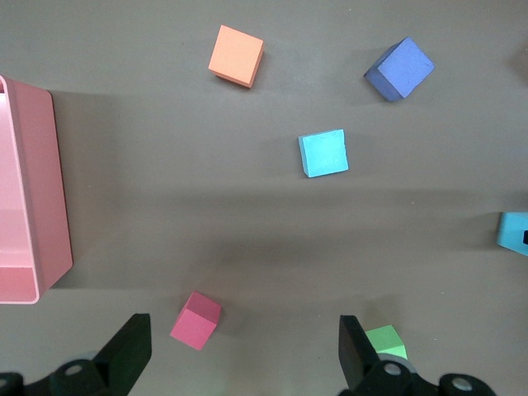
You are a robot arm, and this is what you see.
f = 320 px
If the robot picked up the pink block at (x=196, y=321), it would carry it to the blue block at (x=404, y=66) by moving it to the right in the frame.
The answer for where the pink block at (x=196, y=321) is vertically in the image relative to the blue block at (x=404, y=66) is down.
